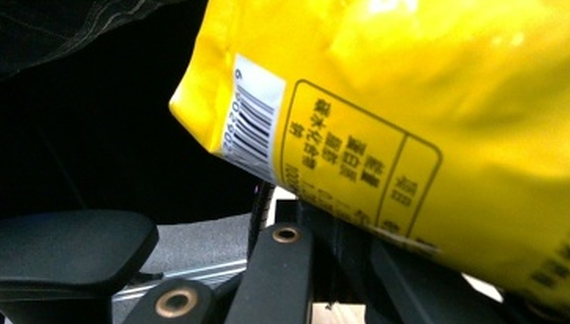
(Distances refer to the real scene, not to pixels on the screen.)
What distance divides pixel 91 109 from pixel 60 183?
0.223m

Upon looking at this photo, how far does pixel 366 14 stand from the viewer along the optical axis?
0.176 feet

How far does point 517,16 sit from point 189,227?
4.973 ft

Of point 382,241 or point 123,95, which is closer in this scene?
point 382,241

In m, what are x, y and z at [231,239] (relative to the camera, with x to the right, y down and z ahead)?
(-0.209, 0.304, 1.349)

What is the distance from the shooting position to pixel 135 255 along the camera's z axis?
28.2cm

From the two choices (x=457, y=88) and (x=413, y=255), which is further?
(x=413, y=255)

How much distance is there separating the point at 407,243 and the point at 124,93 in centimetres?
87.2

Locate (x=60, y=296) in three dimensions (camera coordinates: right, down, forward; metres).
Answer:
(-0.171, 0.102, 0.263)

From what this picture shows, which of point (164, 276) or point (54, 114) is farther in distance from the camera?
point (164, 276)

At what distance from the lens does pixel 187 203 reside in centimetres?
112.5

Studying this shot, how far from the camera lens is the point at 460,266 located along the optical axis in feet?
0.203

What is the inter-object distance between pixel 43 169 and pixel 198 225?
70.5 centimetres

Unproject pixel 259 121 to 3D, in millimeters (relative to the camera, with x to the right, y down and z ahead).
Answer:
(-5, -8, 70)

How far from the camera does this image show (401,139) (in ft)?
0.183

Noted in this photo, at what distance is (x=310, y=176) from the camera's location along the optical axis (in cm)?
7.0

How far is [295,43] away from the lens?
0.202 feet

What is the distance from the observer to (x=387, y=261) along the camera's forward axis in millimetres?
68

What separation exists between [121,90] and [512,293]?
88.2 cm

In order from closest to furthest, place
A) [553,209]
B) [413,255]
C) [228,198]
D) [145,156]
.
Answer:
1. [553,209]
2. [413,255]
3. [145,156]
4. [228,198]

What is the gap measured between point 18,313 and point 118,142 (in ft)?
2.118

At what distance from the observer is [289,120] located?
2.61 inches

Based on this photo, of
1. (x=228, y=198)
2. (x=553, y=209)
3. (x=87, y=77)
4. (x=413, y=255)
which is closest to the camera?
(x=553, y=209)
